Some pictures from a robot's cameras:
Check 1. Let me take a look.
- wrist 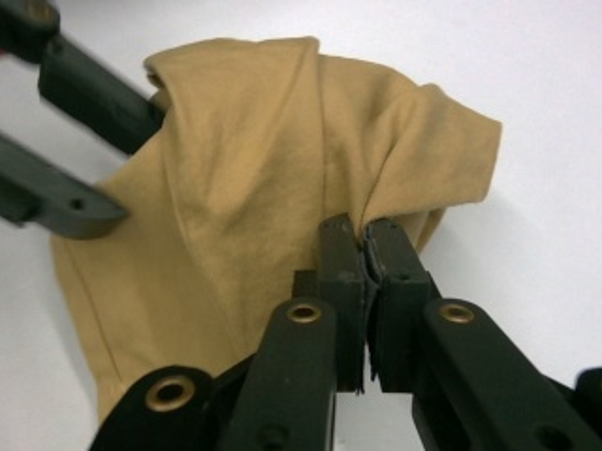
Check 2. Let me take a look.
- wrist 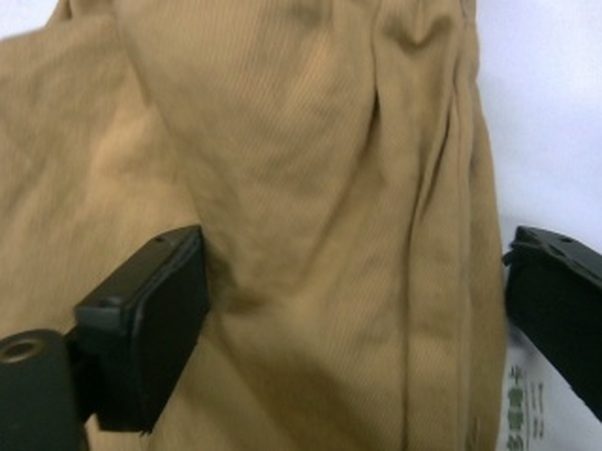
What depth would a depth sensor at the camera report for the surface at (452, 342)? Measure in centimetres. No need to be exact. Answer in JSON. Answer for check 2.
{"answer_cm": 8}
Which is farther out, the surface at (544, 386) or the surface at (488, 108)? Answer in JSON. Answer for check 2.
{"answer": "surface at (488, 108)"}
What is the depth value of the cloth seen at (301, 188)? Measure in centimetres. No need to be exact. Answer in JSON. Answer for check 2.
{"answer_cm": 10}
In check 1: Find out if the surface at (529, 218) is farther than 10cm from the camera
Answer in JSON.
{"answer": true}
